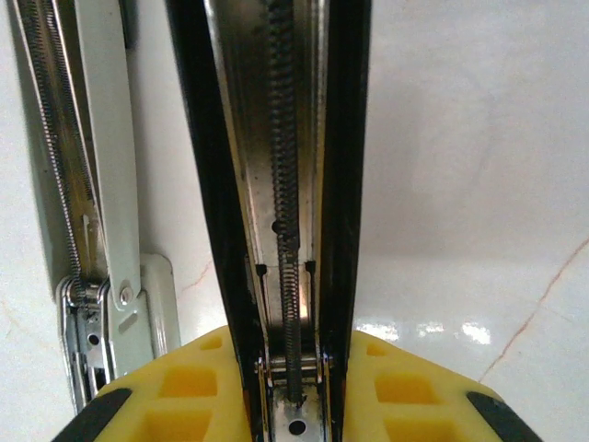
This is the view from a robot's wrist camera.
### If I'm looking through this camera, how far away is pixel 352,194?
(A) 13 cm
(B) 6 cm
(B) 6 cm

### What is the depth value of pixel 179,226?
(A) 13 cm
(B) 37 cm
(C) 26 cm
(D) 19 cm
(A) 13 cm

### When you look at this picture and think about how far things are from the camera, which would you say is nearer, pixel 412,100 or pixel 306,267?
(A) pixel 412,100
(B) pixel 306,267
(B) pixel 306,267

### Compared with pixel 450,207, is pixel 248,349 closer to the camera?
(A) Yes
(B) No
(A) Yes

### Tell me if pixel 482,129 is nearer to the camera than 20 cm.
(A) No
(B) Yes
(B) Yes

